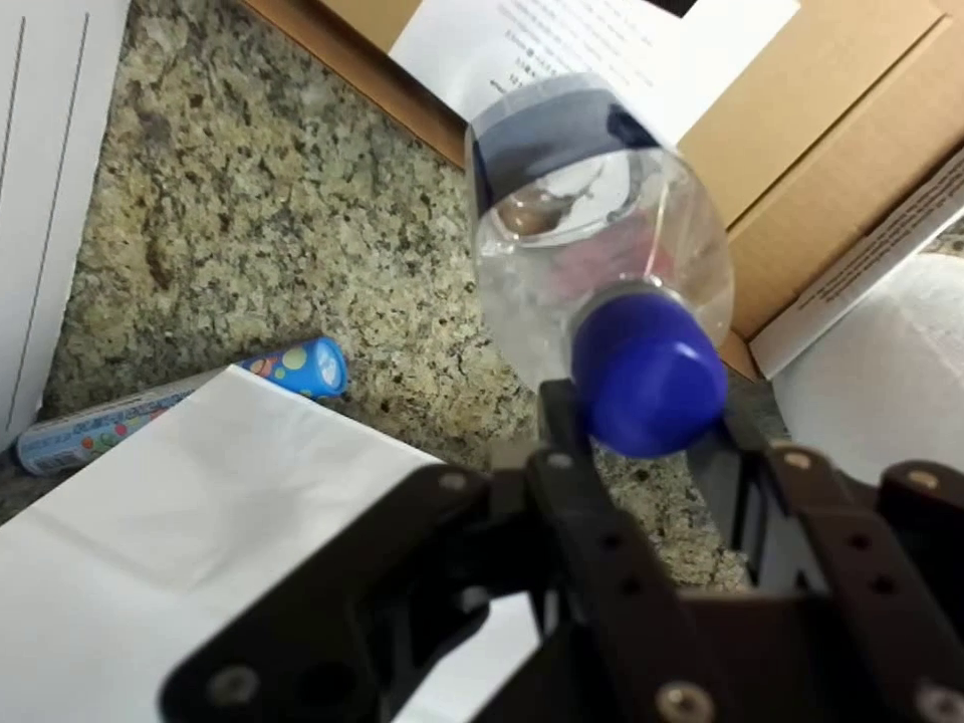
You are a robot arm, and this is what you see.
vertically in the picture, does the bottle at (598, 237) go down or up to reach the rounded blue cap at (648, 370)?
down

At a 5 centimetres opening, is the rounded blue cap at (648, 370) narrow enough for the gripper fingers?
yes

